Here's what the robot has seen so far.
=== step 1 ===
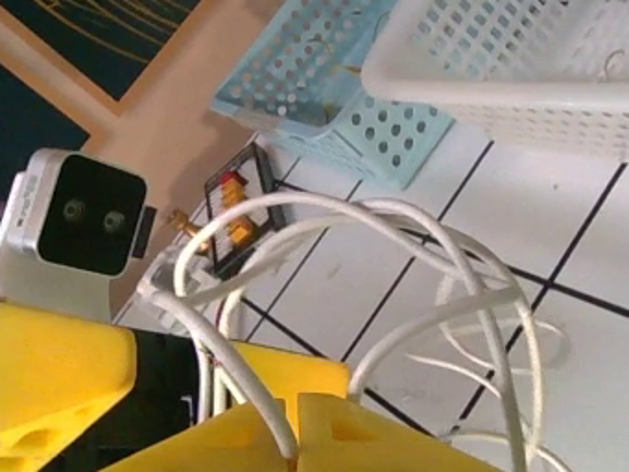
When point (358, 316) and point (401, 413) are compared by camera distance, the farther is point (358, 316).
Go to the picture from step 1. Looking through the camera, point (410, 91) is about 384 mm away.
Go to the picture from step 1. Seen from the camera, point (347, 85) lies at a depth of 648 mm.
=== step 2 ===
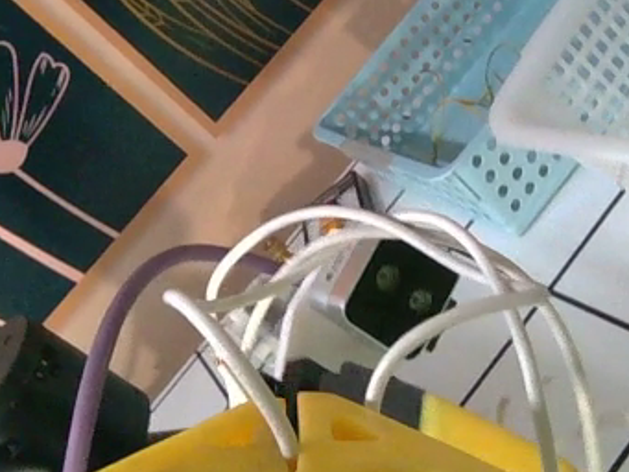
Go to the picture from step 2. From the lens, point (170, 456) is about 77 mm away.
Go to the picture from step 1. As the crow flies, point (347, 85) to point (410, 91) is 271 mm.
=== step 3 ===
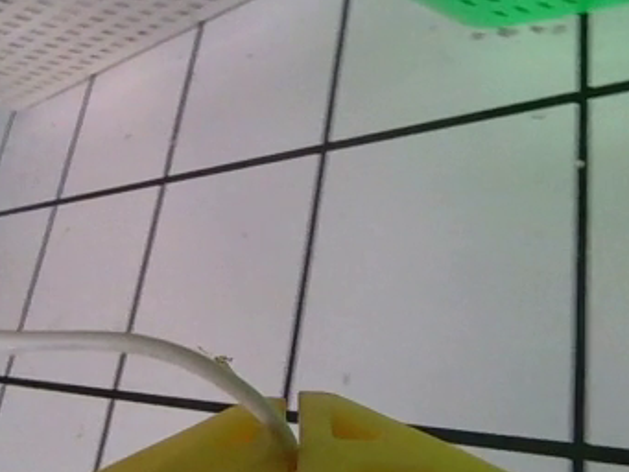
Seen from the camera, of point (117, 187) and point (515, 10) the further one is point (117, 187).
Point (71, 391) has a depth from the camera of 339 mm.
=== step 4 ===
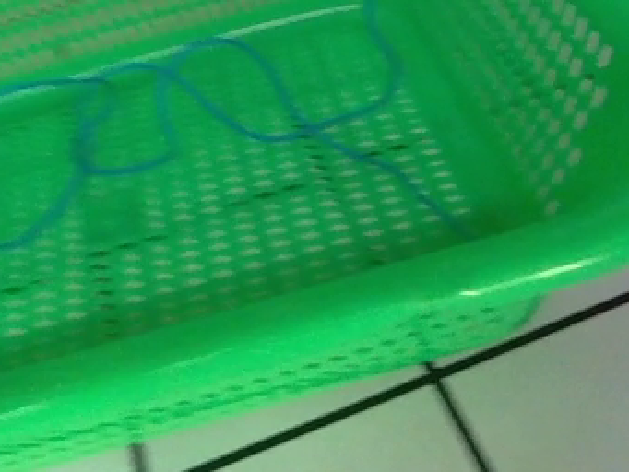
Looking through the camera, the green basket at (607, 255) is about 154 mm away.
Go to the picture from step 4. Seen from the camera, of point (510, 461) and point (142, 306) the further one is point (142, 306).
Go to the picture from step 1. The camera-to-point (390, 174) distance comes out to 504 mm.
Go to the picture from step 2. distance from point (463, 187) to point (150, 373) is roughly 443 mm
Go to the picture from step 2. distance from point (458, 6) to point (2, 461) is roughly 548 mm
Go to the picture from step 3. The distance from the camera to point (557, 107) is 221 mm.
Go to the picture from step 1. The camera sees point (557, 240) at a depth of 403 mm.
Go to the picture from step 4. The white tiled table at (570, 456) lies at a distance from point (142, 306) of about 152 mm.
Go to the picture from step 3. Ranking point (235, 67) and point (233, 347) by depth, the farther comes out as point (235, 67).
